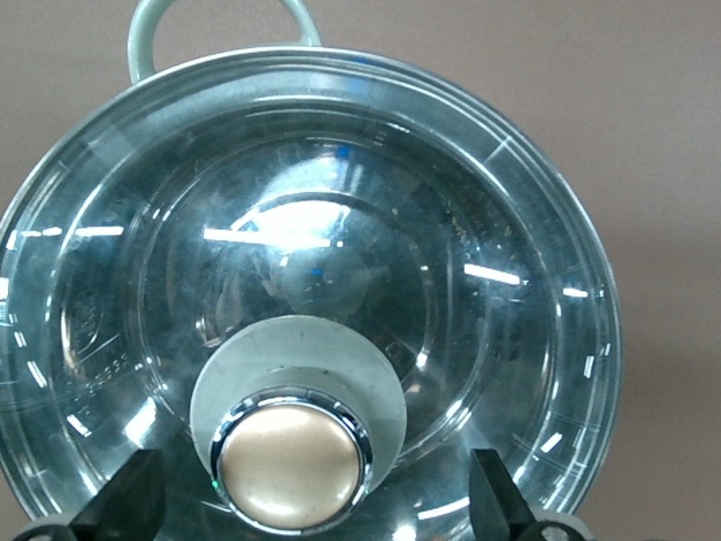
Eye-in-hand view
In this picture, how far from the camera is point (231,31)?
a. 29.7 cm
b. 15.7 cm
a. 29.7 cm
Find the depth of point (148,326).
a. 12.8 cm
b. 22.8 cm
b. 22.8 cm
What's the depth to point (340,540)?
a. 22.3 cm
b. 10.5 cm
a. 22.3 cm
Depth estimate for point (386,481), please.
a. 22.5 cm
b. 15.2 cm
a. 22.5 cm
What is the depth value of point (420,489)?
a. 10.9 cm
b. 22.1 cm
b. 22.1 cm
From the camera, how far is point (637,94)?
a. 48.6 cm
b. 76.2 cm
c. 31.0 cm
c. 31.0 cm
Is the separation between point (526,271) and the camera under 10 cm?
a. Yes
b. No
b. No
